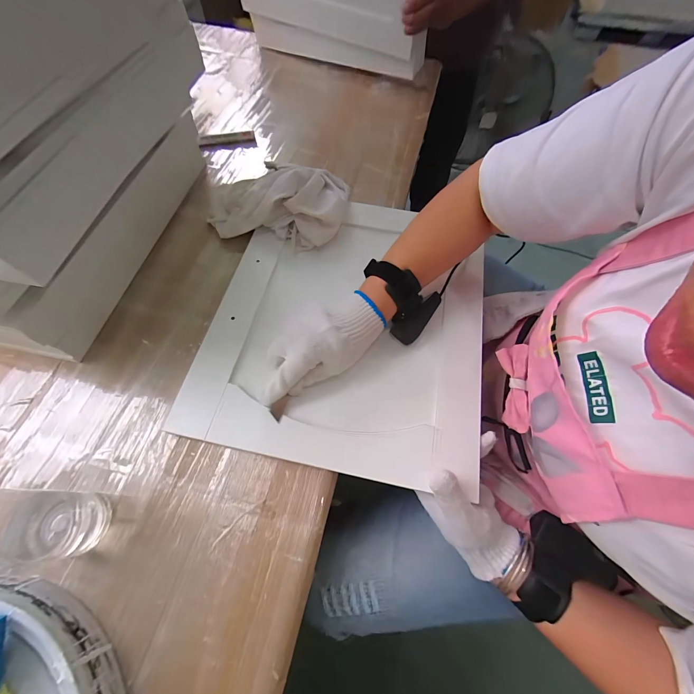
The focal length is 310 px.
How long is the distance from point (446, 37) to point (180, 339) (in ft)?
2.706

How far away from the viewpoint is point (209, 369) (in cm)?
35.7

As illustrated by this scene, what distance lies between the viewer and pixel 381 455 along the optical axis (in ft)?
1.066

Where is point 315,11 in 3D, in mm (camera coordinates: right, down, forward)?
(-63, -661, 604)

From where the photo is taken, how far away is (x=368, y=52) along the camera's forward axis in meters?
0.608

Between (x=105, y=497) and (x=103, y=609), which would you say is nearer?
(x=103, y=609)

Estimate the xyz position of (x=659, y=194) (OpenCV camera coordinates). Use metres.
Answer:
(0.201, -0.098, 0.197)

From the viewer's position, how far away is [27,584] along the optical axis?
26.6 cm

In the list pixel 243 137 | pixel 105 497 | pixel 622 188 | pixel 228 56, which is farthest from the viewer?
pixel 228 56

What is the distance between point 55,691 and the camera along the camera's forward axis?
227mm

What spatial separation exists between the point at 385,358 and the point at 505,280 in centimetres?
32.8

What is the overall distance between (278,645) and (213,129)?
785 millimetres

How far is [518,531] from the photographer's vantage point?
334 mm

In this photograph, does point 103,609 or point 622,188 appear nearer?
point 622,188

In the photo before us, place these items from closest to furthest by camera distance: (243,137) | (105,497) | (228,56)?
(105,497), (243,137), (228,56)

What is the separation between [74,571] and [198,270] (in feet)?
1.170

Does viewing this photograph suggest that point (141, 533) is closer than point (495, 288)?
Yes

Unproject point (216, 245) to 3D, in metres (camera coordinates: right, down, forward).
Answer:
(-0.195, -0.151, 0.456)

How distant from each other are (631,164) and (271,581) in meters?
0.431

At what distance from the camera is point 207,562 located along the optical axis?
0.939 ft

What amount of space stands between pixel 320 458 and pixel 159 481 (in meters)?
0.168

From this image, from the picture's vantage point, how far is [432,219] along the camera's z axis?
0.354 metres

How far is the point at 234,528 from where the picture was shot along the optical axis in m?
0.299
